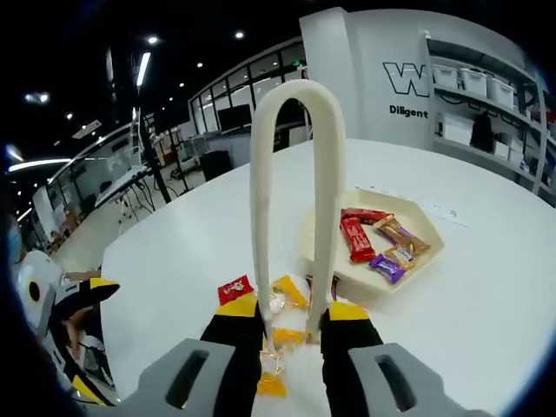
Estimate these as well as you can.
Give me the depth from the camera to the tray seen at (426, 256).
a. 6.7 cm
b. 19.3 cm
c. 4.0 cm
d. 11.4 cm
b.

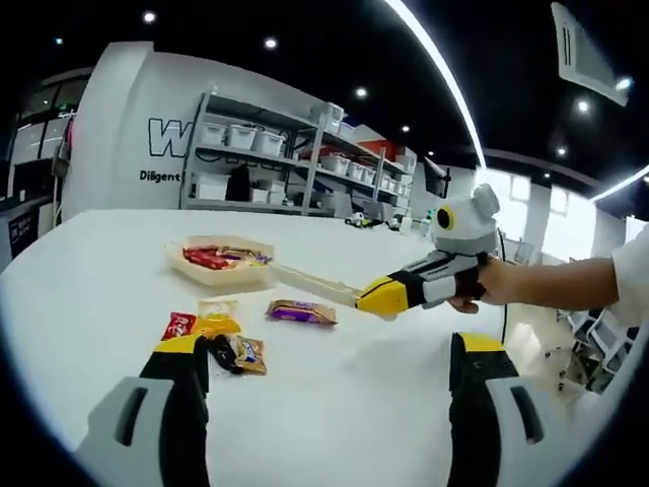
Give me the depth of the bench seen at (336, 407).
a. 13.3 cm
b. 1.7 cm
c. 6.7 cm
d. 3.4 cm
a.

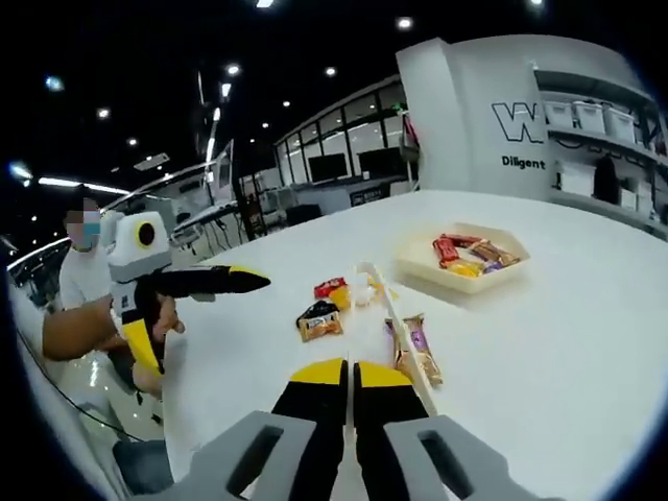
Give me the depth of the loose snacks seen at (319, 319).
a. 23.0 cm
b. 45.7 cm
a.

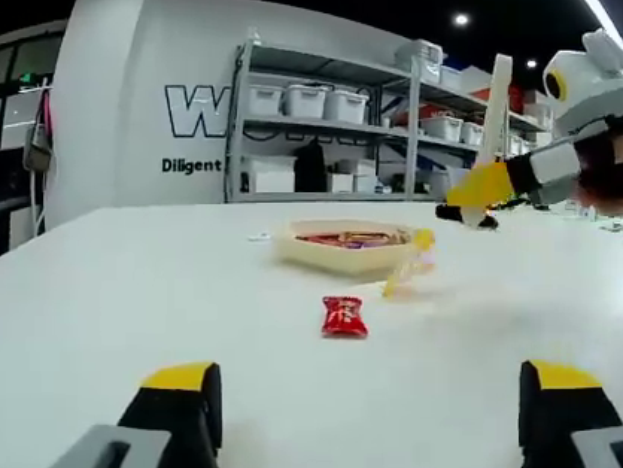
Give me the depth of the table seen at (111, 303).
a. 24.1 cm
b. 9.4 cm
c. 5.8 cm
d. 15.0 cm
a.

